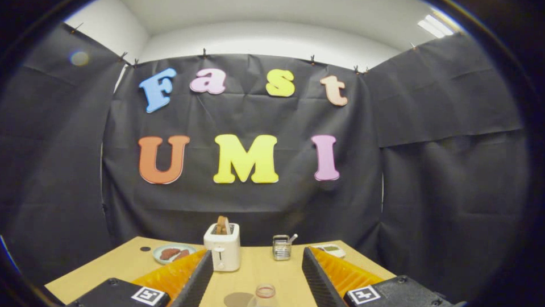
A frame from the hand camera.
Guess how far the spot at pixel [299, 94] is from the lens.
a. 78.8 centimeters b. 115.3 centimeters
b
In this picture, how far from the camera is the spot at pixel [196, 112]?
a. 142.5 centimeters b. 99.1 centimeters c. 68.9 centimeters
b
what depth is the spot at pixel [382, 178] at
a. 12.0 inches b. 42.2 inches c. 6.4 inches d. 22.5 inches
b
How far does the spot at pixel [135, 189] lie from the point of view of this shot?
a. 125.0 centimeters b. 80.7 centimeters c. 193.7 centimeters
b
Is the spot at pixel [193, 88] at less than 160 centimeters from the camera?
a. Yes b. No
a
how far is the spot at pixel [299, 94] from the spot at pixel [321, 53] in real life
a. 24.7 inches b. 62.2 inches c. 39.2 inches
a
